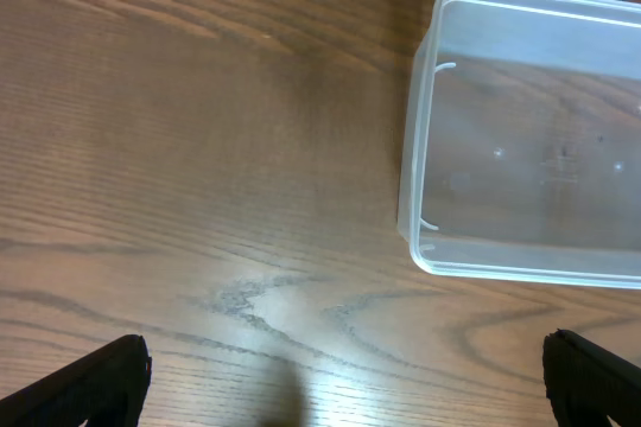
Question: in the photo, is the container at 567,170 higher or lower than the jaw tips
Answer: higher

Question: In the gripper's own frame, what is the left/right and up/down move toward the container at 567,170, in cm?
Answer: 19.3 centimeters to the right, then 4.7 centimeters down

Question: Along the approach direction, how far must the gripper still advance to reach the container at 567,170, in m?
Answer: 0.266 meters

